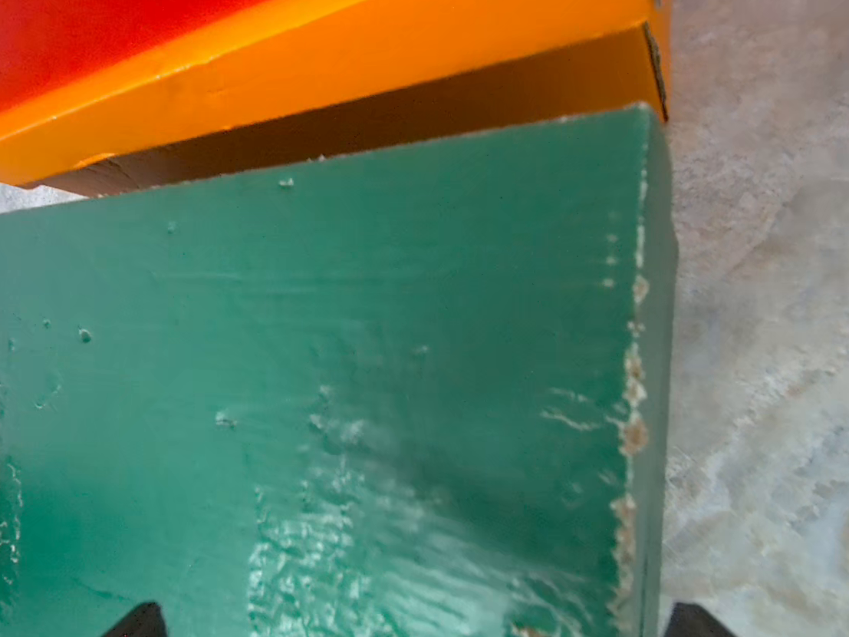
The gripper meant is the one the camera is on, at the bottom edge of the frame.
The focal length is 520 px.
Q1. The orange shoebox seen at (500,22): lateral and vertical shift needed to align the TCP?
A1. right by 1.8 cm and up by 9.7 cm

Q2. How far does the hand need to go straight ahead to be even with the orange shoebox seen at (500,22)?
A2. 9.9 cm

